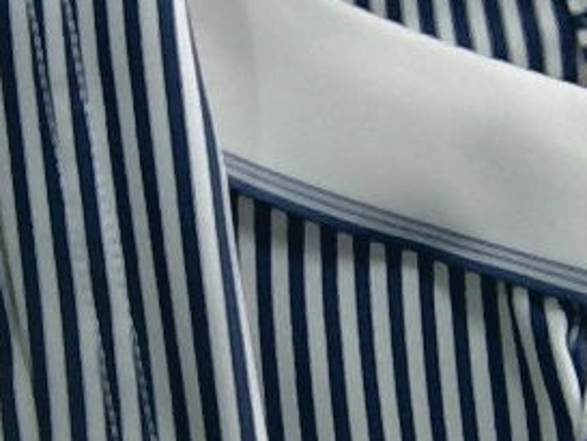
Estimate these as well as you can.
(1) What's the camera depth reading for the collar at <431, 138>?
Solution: Maybe 18.7 centimetres.
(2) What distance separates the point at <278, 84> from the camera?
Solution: The depth is 18.8 centimetres.
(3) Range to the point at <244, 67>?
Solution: 18.9 centimetres, roughly.
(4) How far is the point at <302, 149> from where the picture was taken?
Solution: The point at <302, 149> sits about 18.6 centimetres away.
